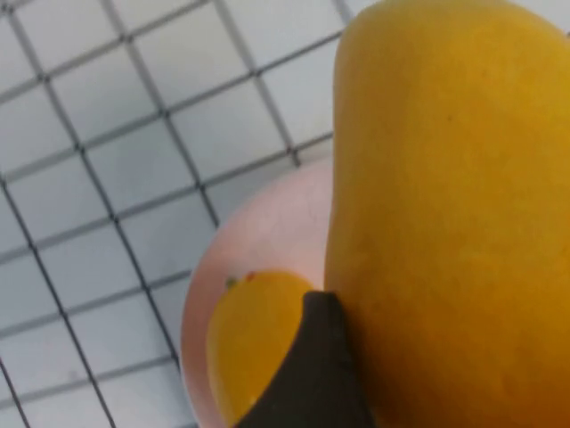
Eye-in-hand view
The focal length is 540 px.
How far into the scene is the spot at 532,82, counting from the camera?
Approximately 84 millimeters.
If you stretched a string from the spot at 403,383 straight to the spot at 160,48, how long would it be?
Approximately 213 millimeters.
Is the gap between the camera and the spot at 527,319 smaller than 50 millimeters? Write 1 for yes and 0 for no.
0
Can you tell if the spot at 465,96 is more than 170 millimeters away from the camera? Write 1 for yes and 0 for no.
0
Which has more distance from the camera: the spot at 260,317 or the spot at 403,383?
The spot at 260,317.
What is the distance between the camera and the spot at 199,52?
Approximately 252 millimeters.
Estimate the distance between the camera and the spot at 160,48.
Approximately 256 millimeters.
